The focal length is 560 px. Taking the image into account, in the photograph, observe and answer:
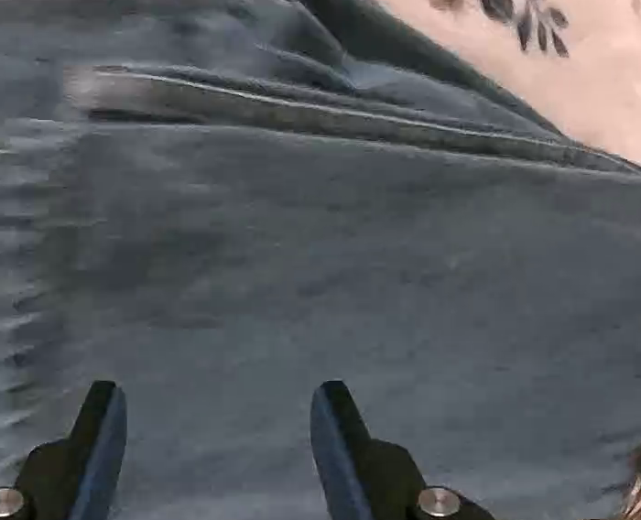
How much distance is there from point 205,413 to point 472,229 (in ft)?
0.344

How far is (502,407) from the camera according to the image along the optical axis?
0.207 meters

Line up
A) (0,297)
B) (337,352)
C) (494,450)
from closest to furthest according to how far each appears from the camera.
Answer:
1. (0,297)
2. (337,352)
3. (494,450)

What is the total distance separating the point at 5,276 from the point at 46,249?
0.013 meters

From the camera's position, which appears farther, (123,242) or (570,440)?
(570,440)

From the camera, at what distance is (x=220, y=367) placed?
5.99 inches

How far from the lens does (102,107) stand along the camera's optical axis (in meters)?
0.130

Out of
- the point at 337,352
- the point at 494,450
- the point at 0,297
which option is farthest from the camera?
the point at 494,450

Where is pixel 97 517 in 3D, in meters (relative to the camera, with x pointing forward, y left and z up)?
(0.079, 0.034, -0.043)

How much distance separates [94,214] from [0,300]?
33mm

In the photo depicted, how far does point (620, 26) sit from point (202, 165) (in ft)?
0.851

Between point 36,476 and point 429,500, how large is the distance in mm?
62

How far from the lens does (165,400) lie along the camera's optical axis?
0.477ft

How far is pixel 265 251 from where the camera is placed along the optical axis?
0.153 meters

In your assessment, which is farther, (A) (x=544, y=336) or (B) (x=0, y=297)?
(A) (x=544, y=336)

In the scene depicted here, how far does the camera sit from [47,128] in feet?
0.413

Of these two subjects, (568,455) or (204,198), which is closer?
(204,198)

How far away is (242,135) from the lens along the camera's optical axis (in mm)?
144

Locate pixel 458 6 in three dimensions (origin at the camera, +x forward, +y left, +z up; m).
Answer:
(0.199, -0.057, 0.096)

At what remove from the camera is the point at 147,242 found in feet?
0.453

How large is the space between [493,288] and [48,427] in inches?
5.94

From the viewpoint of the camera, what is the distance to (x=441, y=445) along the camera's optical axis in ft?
0.637

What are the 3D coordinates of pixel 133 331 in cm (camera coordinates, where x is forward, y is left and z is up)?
(14.1, 4.9, -1.9)
